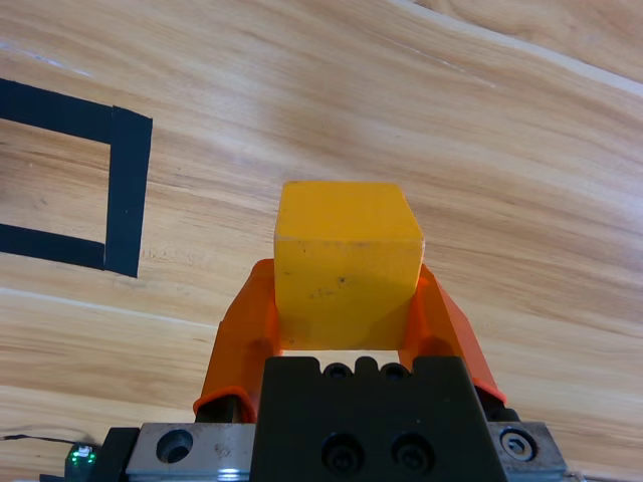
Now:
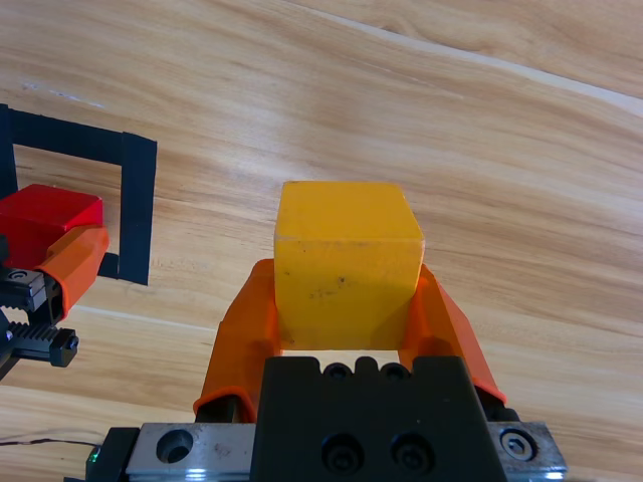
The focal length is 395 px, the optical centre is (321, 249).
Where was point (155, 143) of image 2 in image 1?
[150, 120]
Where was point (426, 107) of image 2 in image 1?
[454, 95]
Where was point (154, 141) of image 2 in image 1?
[149, 118]
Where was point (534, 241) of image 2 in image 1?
[551, 241]
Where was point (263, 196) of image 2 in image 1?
[270, 184]
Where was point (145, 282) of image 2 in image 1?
[134, 274]
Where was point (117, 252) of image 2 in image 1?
[103, 241]
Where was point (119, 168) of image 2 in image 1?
[107, 147]
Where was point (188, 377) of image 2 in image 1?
[179, 373]
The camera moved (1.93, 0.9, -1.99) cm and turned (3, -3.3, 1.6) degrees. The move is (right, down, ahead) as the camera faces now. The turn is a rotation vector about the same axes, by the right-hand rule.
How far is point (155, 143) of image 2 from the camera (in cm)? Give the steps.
Match in image 1: (150, 120)
Lens distortion: small
With the camera's turn undone = (150, 120) rotated by (-3, 3.3, -1.6) degrees = (176, 149)
Disparity in x = 176 − 155 = 21 px
Pixels from centre = 176 − 321 = -145 px
Depth = (focal length × move right − pixels from centre × move ahead) / disparity = (395 × 1.93 − (-145) × (-1.99)) / 21 = (762.35 − 288.55) / 21 = 473.8 / 21 = 22.6 cm
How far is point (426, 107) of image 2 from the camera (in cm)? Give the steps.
Match in image 1: (454, 95)
Lens distortion: small
With the camera's turn undone = (454, 95) rotated by (-3, 3.3, -1.6) degrees = (473, 112)
Disparity in x = 473 − 426 = 47 px
Pixels from centre = 473 − 321 = 152 px
Depth = (focal length × move right − pixels from centre × move ahead) / disparity = (395 × 1.93 − 152 × (-1.99)) / 47 = (762.35 − (-302.48)) / 47 = 1064.83 / 47 = 22.7 cm
